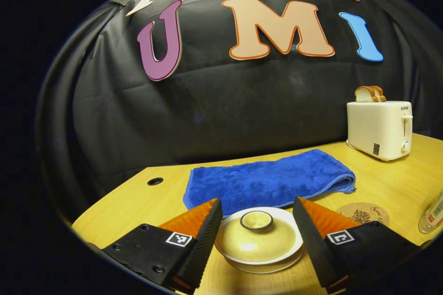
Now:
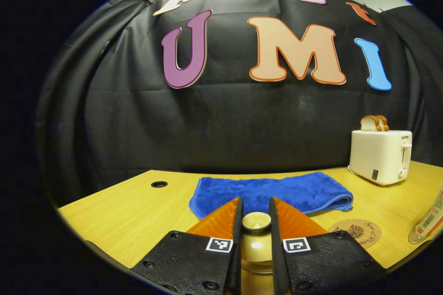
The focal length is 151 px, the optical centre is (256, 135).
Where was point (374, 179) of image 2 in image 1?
[376, 154]
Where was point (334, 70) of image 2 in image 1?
[320, 42]
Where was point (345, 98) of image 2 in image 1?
[336, 70]
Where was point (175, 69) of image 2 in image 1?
[153, 61]
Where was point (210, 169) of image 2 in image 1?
[206, 157]
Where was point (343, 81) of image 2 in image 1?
[331, 53]
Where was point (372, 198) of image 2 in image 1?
[376, 177]
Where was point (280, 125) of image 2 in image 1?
[270, 103]
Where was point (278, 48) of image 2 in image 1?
[257, 25]
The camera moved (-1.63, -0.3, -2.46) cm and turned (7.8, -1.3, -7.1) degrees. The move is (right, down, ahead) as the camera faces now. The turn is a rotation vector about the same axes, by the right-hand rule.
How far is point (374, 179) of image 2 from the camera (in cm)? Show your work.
Same point in image 1: (376, 154)
Lens distortion: too large to triangulate
Depth by eye ~ 29.3 cm
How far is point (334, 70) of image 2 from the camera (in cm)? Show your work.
Same point in image 1: (320, 42)
Lens distortion: too large to triangulate
Depth by eye ~ 42.1 cm
